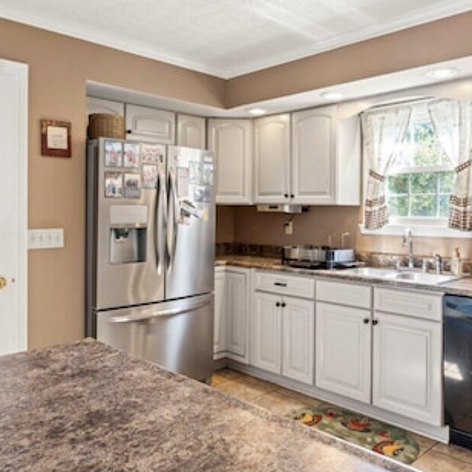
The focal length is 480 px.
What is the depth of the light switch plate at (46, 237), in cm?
288.1
